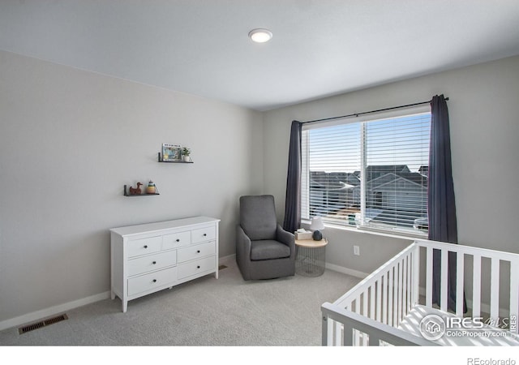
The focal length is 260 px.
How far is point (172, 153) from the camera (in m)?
3.33
